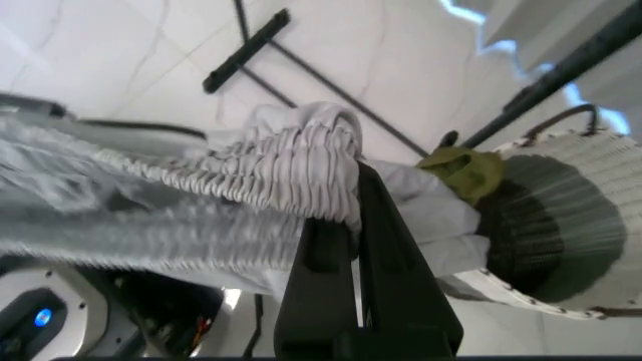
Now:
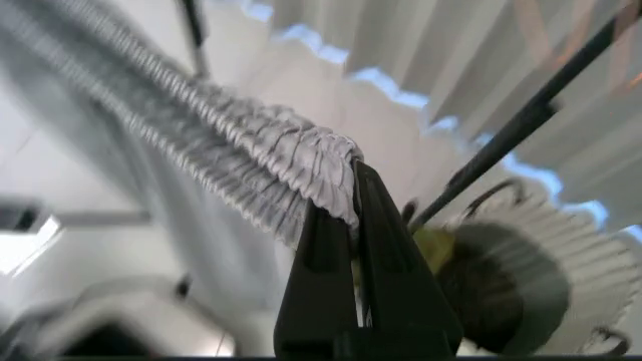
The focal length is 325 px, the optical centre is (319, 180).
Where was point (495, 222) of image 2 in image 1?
[553, 156]
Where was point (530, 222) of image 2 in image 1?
[596, 159]
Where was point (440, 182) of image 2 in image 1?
[491, 109]
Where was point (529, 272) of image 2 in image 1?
[578, 216]
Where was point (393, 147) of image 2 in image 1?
[440, 70]
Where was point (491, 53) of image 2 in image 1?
out of view
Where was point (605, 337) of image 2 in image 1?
out of view
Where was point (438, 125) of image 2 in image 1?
[496, 47]
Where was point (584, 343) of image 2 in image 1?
[635, 296]
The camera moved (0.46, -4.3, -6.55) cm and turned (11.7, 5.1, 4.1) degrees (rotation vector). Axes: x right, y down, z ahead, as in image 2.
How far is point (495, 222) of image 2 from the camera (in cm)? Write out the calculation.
Same point in image 1: (553, 156)
Lens distortion: small
Without the rotation = (553, 156) rotated by (-11.7, -5.1, -4.1) degrees = (512, 207)
Shift in x = 512 - 495 = 17 px
Pixels from centre = 512 - 319 = 193 px
Depth = (focal length * move right - pixels from centre * move ahead) / shift = (325 * 0.46 - 193 * (-6.55)) / 17 = (149.5 - (-1264.15)) / 17 = 1413.65 / 17 = 83.2 cm
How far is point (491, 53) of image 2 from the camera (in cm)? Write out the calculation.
Same point in image 1: out of view, so can't triangulate
Depth by eye: about 104.0 cm
